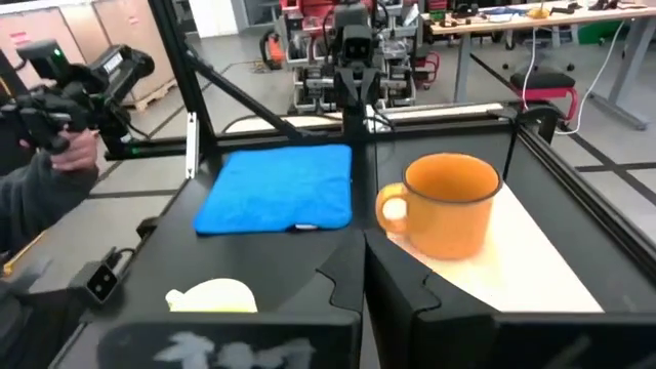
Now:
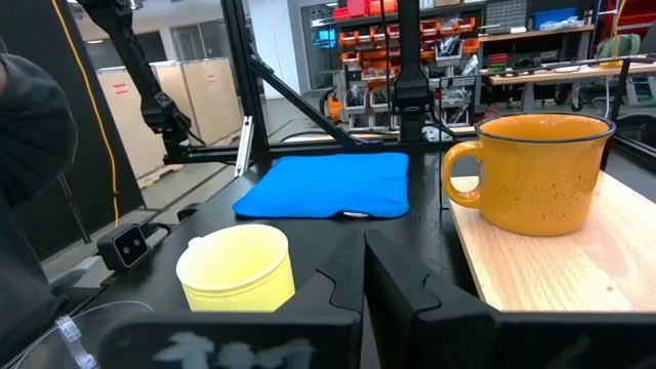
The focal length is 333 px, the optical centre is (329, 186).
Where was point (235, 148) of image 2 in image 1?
[181, 141]
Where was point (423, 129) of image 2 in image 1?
[364, 122]
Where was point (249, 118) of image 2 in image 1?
[193, 114]
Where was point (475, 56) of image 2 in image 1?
[415, 6]
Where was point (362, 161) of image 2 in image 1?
[309, 158]
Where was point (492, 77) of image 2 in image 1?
[432, 26]
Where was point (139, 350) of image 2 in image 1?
on the gripper
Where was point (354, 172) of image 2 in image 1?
[302, 173]
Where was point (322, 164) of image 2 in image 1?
[271, 162]
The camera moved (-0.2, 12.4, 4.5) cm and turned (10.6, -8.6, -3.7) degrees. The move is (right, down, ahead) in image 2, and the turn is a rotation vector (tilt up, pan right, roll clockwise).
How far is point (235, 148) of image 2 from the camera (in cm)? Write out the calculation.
Same point in image 1: (181, 141)
Lens distortion: small
With the camera's turn undone = (181, 141) rotated by (-10.6, 8.6, 3.7) degrees = (240, 196)
Parallax in y = 196 - 148 = 48 px
Pixels from centre = 196 - 186 = 10 px
Depth = (focal length * move down - pixels from centre * move ahead) / parallax = (333 * 12.4 - 10 * 4.5) / 48 = (4129.2 - 45) / 48 = 4084.2 / 48 = 85.1 cm
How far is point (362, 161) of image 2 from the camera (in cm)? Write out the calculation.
Same point in image 1: (309, 158)
Lens distortion: small
With the camera's turn undone = (309, 158) rotated by (-10.6, 8.6, 3.7) degrees = (359, 220)
Parallax in y = 220 - 161 = 59 px
Pixels from centre = 220 - 186 = 34 px
Depth = (focal length * move down - pixels from centre * move ahead) / parallax = (333 * 12.4 - 34 * 4.5) / 59 = (4129.2 - 153) / 59 = 3976.2 / 59 = 67.4 cm
